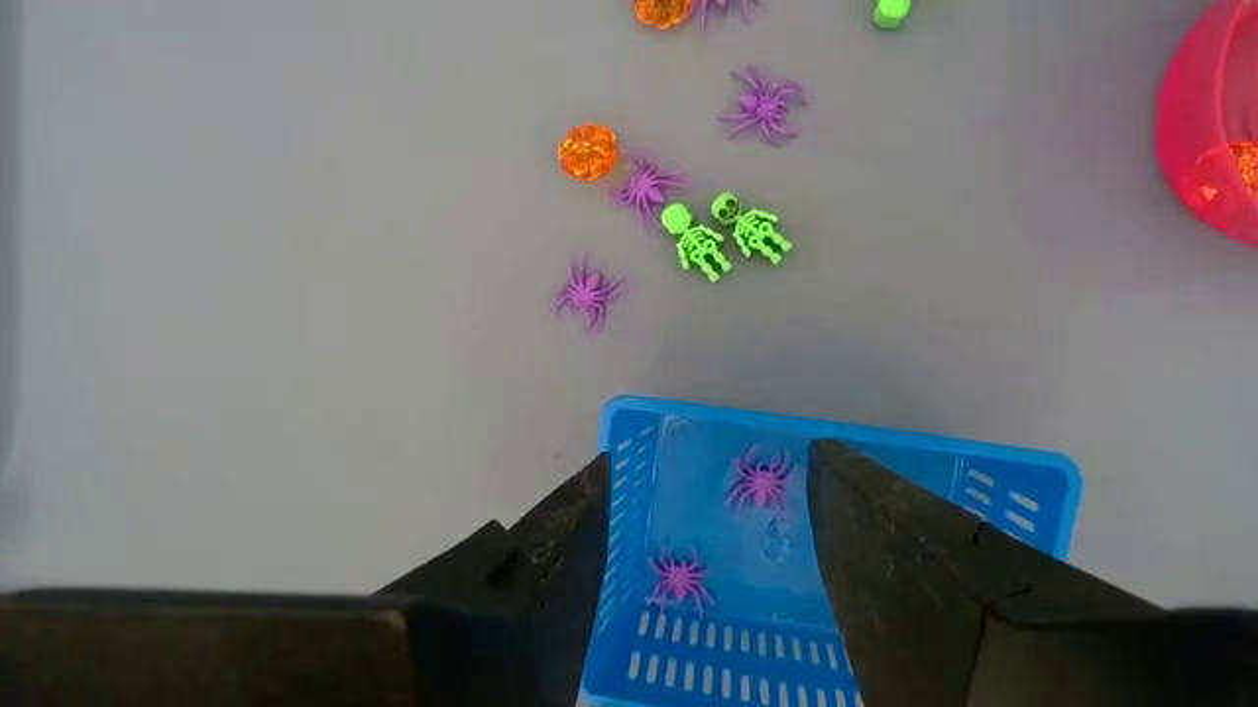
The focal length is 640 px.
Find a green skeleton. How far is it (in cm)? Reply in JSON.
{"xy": [757, 236], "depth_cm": 24.6}
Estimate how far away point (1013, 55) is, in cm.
23.6
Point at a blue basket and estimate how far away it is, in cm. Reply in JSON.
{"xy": [743, 649], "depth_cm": 25.6}
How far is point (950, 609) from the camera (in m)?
0.063
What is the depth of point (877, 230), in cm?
25.0
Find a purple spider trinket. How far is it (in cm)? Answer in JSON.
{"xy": [639, 195], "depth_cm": 25.8}
